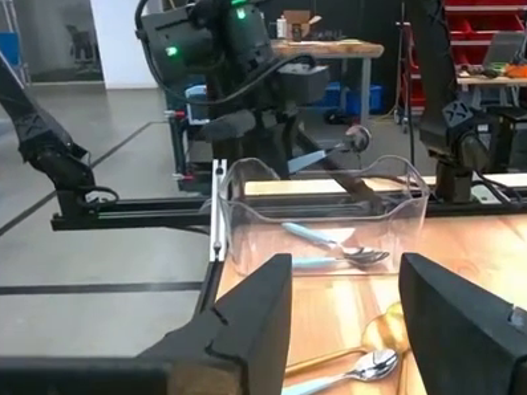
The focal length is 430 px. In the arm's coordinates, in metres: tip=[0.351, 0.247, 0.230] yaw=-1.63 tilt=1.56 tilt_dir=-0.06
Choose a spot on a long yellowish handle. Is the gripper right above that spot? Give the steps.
Long yellowish handle: pixel (296, 367)
Where the gripper would land: below the picture
Error right in the picture: about -0.035 m
Error up in the picture: about 0.210 m
Picture right, in the arm's axes = (cos(yaw), sin(yaw)) = (cos(-1.63), sin(-1.63)) = (-0.059, -0.998)
Picture up, in the arm's axes = (-sin(yaw), cos(yaw)) = (0.998, -0.059)
Move = error right * picture right + error up * picture up = -0.035 * (-0.059, -0.998) + 0.210 * (0.998, -0.059) = (0.212, 0.023) m
Goal = tip + move = (0.351, 0.247) + (0.212, 0.023) = (0.563, 0.270) m
Distance to move = sqrt(0.212^2 + 0.023^2) = 0.213 m
Lined up (within 0.02 m)? 0.213 >= 0.02, so no
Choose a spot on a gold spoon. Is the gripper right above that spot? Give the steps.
Gold spoon: pixel (385, 332)
Where the gripper would land: below the picture
Error right in the picture: about 0.051 m
Error up in the picture: about 0.236 m
Picture right, in the arm's axes = (cos(yaw), sin(yaw)) = (cos(-1.63), sin(-1.63)) = (-0.059, -0.998)
Picture up, in the arm's axes = (-sin(yaw), cos(yaw)) = (0.998, -0.059)
Move = error right * picture right + error up * picture up = 0.051 * (-0.059, -0.998) + 0.236 * (0.998, -0.059) = (0.233, -0.065) m
Goal = tip + move = (0.351, 0.247) + (0.233, -0.065) = (0.584, 0.182) m
Distance to move = sqrt(0.233^2 + (-0.065)^2) = 0.242 m
Lined up (within 0.02 m)? 0.242 >= 0.02, so no
